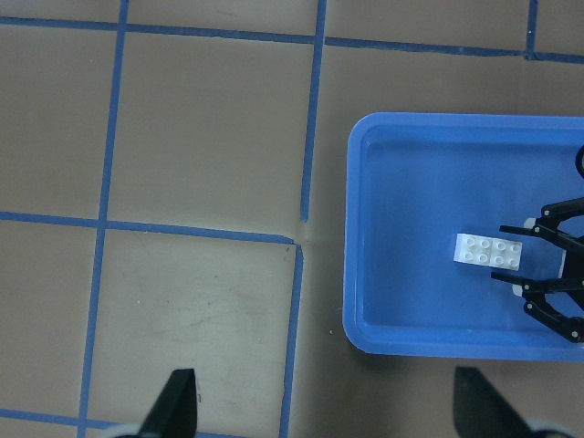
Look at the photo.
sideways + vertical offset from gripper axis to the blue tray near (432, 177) 147 millimeters right, 70 millimeters up
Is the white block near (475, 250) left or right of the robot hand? Right
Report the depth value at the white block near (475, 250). 471 millimeters
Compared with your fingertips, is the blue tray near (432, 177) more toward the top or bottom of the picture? Top
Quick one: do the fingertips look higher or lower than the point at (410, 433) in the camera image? Higher
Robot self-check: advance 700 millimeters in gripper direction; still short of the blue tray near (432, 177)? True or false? False
